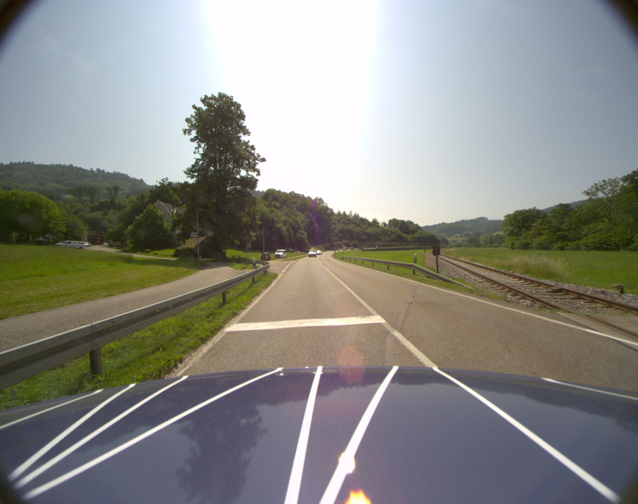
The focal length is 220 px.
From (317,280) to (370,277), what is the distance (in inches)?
123

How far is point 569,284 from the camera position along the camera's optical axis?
1067cm

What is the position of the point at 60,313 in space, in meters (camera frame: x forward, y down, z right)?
(5.79, 1.53, -6.70)

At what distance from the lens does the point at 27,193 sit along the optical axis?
48.2 m

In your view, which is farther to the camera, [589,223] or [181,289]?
[589,223]

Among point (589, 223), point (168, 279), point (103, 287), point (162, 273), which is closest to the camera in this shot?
point (103, 287)

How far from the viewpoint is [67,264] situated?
44.0 ft

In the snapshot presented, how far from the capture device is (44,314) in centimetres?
565

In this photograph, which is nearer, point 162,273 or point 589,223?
point 162,273

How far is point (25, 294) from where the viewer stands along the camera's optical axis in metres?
7.28

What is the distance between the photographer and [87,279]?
1036 cm

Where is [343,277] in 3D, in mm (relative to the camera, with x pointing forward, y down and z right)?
(13646, 1394, 1428)

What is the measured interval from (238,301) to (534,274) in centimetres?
1692

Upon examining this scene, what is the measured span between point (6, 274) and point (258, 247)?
67.2 m

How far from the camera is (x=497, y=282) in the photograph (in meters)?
11.7

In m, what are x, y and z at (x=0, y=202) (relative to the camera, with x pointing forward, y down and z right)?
(44.54, -10.27, -63.68)

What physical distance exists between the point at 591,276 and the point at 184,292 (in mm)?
23734

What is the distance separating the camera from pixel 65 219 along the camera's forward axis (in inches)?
2093

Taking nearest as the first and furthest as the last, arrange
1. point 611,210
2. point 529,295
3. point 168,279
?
point 529,295, point 168,279, point 611,210

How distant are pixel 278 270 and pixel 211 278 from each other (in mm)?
6885

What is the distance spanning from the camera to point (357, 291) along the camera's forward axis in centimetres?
888

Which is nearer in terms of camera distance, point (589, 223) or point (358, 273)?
point (358, 273)

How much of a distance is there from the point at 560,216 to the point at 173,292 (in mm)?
95281
